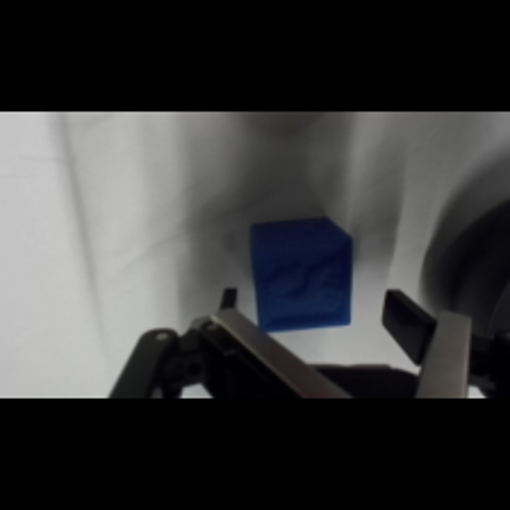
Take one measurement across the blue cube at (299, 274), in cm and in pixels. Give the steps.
Actual size ≈ 5.4 cm
Edges: (256, 279), (351, 270)
Size in pixels = √((351 - 256)² + (279 - 270)²) = 95 px
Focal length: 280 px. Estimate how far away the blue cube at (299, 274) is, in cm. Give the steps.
Distance = focal length · actual size / size in pixels = 280 · 5.4 / 95 = 15.9 cm
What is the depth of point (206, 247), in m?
0.199
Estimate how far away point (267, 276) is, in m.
0.157
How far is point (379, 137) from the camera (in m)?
0.177
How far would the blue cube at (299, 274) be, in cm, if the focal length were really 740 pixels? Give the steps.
Distance = focal length · actual size / size in pixels = 740 · 5.4 / 95 = 42.1 cm
